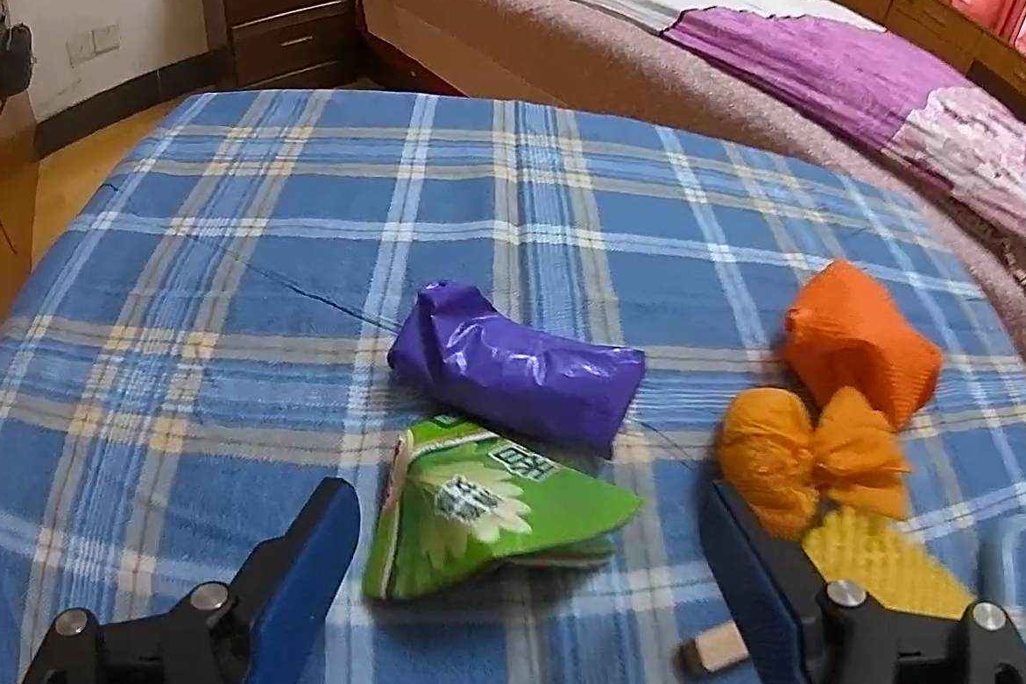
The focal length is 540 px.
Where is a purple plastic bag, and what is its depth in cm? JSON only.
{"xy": [520, 370], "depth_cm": 15.9}
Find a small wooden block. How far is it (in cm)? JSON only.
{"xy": [714, 652], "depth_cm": 12.3}
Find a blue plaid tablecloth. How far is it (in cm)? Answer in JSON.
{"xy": [191, 291], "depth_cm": 18.3}
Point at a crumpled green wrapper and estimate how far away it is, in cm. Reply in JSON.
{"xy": [489, 523], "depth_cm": 11.5}
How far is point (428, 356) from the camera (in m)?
0.16
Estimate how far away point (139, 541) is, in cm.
12.1
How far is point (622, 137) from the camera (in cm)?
30.9
